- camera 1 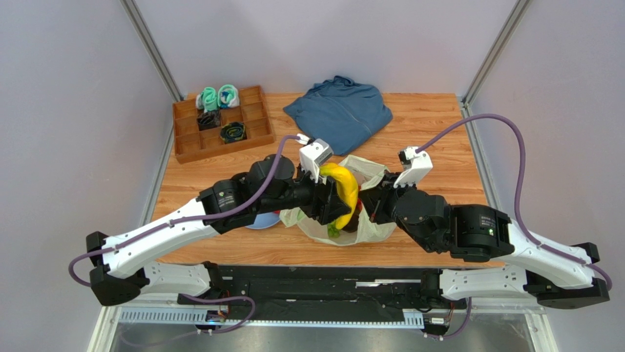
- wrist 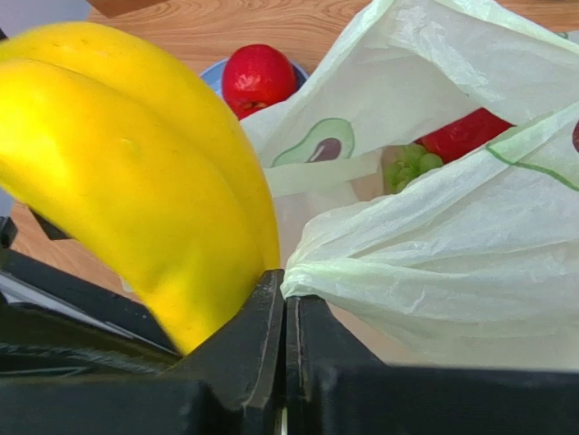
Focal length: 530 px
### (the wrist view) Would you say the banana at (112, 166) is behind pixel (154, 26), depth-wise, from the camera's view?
no

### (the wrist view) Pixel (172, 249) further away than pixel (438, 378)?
yes

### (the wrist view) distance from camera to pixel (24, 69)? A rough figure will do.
12 cm

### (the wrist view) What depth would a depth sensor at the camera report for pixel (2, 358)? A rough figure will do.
13 cm

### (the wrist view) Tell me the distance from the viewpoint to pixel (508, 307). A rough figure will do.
14 cm

